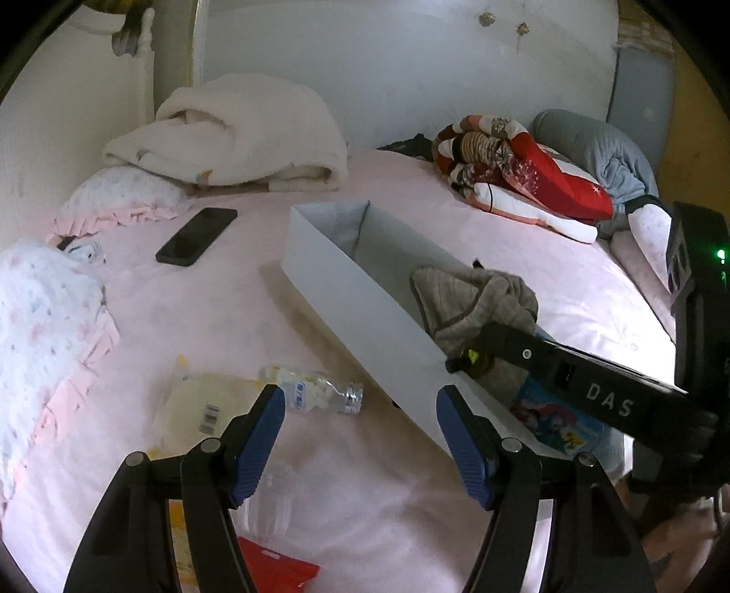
range to the red patterned quilt near (525,173): 47.9 cm
sensor-to-folded white blanket near (237,132) distance: 46.7 cm
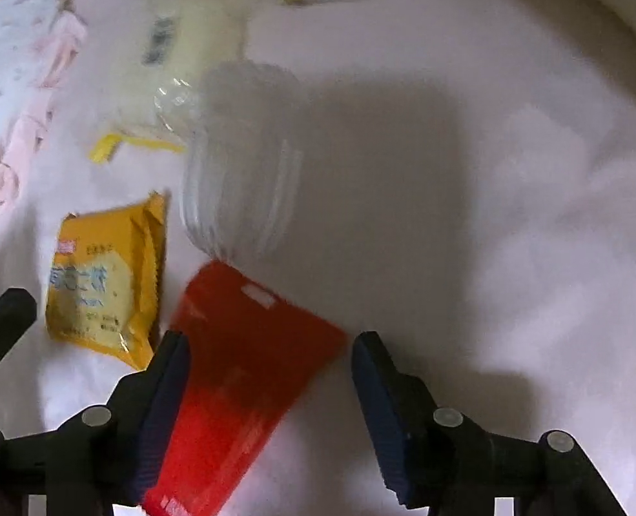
range to the pink sheet near (520,249): 10.6 cm
sensor-to-point (209,369) distance: 13.8 cm
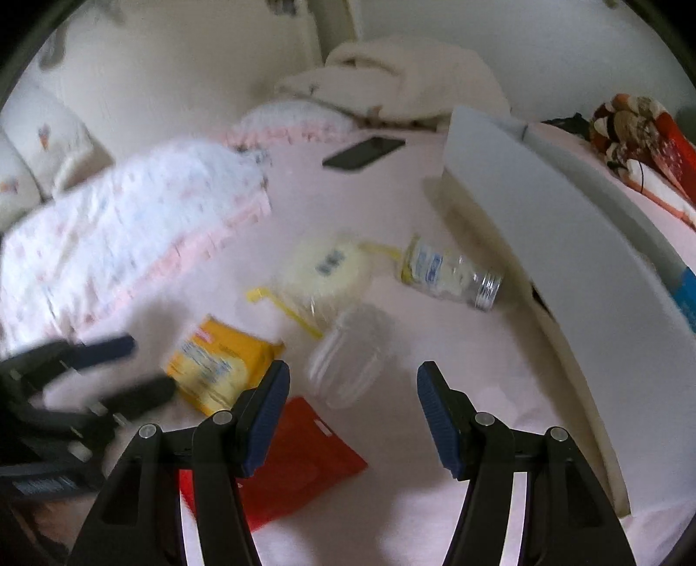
range to point (508,392): 14.4 cm
sensor-to-yellow packet near (216,369) distance: 17.0 cm
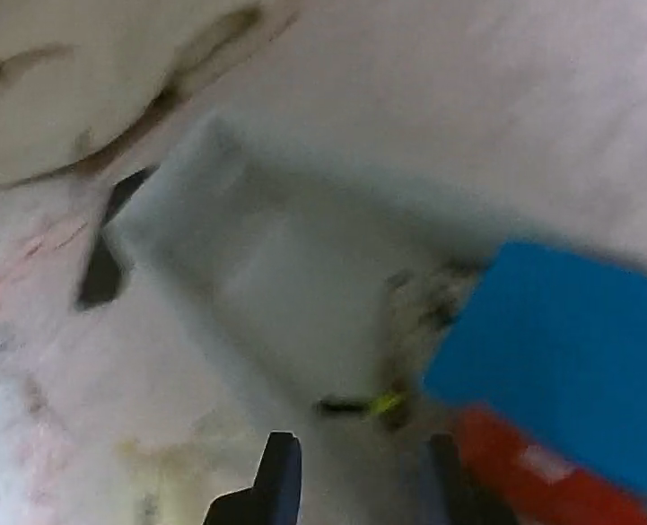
range to point (30,84): 67.4 cm
sensor-to-point (646,63) distance: 30.0 cm
